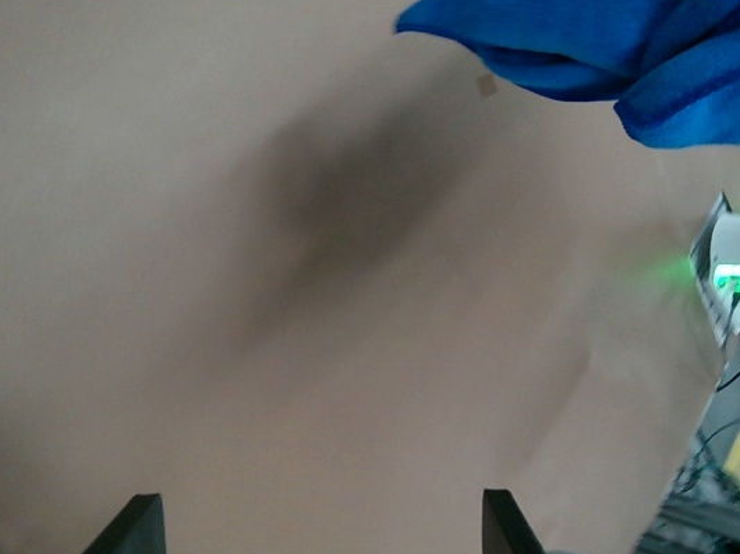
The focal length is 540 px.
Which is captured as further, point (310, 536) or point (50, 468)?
point (310, 536)

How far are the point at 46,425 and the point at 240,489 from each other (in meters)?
0.167

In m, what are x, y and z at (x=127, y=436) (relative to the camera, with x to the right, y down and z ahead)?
(-0.188, 0.124, 0.409)

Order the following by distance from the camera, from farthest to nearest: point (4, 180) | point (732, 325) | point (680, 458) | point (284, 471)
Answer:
point (732, 325) > point (680, 458) > point (284, 471) > point (4, 180)

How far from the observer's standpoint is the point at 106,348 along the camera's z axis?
403 millimetres

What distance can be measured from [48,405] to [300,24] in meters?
0.392

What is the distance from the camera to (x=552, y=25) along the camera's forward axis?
0.297m

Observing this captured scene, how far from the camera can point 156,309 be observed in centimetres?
42.6

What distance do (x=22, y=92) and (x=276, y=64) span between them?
0.680ft

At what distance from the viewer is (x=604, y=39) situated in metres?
0.290

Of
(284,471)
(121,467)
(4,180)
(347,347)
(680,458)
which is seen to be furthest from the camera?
(680,458)

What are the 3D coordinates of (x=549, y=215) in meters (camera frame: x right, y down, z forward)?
(0.238, -0.082, 0.724)

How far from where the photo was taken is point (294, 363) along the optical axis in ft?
1.628

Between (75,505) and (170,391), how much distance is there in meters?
0.105

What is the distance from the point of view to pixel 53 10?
39.1 centimetres

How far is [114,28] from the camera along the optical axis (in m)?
0.415

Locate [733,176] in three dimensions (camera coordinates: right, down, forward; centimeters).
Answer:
(71.2, -19.7, 107.1)

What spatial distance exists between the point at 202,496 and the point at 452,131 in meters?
0.458

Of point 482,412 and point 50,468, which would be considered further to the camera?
point 482,412

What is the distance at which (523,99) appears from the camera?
69.7 centimetres

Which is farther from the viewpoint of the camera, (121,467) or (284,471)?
(284,471)

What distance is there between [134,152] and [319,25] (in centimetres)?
22.2

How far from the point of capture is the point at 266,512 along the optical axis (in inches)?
18.75
